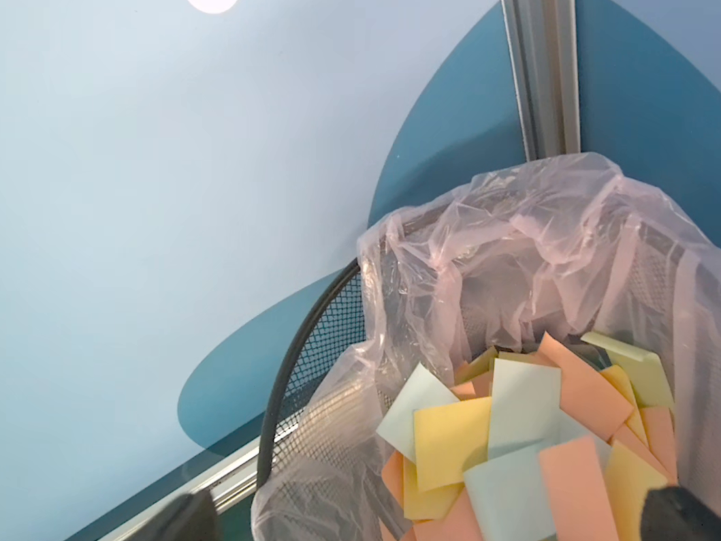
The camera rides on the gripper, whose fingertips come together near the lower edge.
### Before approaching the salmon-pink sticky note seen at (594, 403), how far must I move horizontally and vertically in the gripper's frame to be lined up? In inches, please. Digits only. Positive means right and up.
[4.8, -5.2]

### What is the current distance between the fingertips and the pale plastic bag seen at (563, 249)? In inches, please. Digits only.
7.1

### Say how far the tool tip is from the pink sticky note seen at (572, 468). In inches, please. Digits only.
8.9

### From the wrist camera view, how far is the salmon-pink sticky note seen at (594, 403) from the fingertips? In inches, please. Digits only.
10.2

